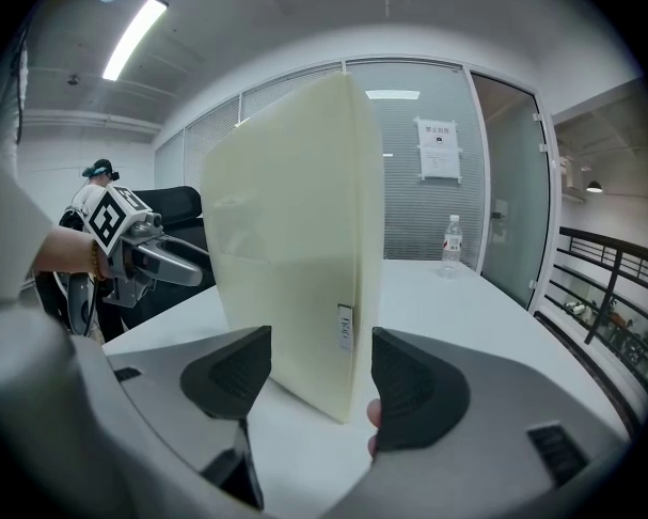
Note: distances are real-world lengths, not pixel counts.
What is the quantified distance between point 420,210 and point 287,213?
4.266 feet

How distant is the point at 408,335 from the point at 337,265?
54 millimetres

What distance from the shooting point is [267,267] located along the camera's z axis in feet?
0.408

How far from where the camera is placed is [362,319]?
100 millimetres

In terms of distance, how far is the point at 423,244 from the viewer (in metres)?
1.171

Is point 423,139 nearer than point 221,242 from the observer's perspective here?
No

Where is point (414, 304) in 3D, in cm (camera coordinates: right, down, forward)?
(23.8, 12.0, 38.8)

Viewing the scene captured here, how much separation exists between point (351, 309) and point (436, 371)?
6.1 centimetres

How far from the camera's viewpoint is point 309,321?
0.392 ft

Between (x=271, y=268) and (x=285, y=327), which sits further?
(x=285, y=327)

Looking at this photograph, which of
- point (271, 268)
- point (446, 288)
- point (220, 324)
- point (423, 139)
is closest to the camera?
point (271, 268)

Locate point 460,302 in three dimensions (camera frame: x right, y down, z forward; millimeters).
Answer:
(375, 122, 365)

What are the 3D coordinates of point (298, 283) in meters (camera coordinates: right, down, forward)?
(-0.018, 0.017, 0.113)

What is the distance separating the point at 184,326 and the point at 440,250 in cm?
154.4

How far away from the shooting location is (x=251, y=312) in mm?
155

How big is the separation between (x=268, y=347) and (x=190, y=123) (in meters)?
2.897

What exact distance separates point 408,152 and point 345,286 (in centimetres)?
136.6

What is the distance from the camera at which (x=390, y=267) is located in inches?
26.37

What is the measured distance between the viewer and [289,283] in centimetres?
11.7

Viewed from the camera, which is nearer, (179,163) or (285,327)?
(285,327)

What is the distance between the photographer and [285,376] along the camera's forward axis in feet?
0.615

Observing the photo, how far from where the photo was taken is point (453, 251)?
0.475 meters

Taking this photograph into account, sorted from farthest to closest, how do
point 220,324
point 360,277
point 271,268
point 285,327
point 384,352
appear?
point 220,324 > point 285,327 > point 271,268 > point 360,277 > point 384,352
